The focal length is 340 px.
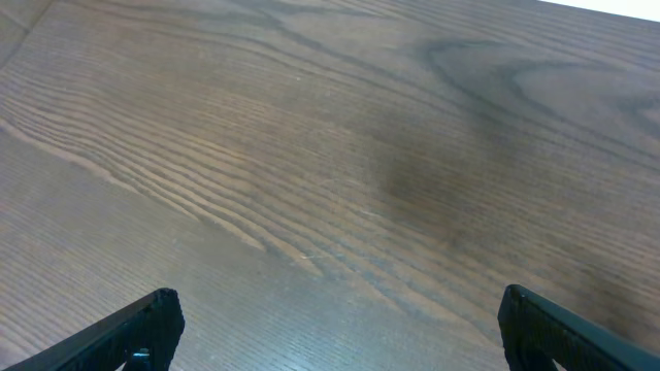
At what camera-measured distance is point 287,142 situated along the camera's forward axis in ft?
1.136

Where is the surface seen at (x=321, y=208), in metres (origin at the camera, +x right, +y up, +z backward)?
(-0.011, -0.021, -0.319)

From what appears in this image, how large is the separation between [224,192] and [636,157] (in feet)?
1.249

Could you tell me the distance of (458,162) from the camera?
0.312m

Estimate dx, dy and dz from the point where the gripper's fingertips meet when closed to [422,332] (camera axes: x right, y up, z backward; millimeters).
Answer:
(74, -87, -179)

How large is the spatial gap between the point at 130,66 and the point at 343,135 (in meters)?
0.290

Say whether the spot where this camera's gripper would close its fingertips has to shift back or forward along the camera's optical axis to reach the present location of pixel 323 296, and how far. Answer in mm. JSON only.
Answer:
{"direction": "forward", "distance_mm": 199}

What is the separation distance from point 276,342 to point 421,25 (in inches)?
13.88

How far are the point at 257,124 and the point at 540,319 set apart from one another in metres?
0.327

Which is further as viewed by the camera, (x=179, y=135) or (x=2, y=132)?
(x=2, y=132)

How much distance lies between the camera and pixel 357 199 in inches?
12.46

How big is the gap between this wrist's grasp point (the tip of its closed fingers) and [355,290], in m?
0.206

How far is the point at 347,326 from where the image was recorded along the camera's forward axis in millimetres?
284

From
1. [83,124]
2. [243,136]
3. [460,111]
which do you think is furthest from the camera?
[83,124]

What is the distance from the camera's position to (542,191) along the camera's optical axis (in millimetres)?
293

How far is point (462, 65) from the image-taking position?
13.49 inches

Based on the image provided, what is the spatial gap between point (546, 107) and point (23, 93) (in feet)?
2.008

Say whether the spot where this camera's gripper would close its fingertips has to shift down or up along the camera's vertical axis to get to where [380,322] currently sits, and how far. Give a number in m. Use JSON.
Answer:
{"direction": "down", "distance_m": 0.081}

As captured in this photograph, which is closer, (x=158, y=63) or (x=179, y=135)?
(x=179, y=135)

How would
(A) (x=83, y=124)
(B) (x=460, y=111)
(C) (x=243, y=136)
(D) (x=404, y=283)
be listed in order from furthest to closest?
1. (A) (x=83, y=124)
2. (C) (x=243, y=136)
3. (B) (x=460, y=111)
4. (D) (x=404, y=283)

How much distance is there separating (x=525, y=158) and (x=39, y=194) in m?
0.513

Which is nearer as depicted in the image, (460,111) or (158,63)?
(460,111)

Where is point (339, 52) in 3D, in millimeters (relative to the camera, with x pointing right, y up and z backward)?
(8, 149, -371)

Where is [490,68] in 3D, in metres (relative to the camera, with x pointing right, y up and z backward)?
(0.159, 0.119, -0.337)

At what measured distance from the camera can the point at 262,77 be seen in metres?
0.376

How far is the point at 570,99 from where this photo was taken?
31.5 cm

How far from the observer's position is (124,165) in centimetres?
36.8
